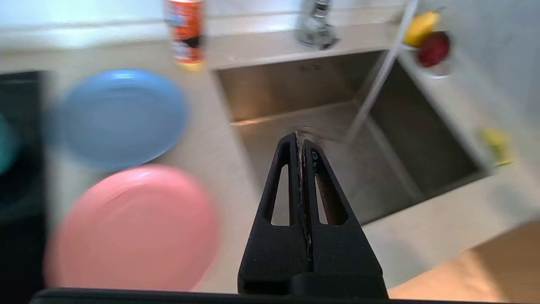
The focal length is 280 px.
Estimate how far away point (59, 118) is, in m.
0.45
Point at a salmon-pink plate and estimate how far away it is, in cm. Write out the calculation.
Location: (133, 241)
Edge pixels: (60, 224), (217, 229)
Span in pixels = sqrt((217 - 60)**2 + (229 - 224)**2) = 157 px
Actual span ~ 20.3 cm
Distance from the camera = focal length * actual span / span in pixels = 280 * 20.3 / 157 = 36.2 cm
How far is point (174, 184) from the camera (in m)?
0.43
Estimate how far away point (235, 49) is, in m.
0.63
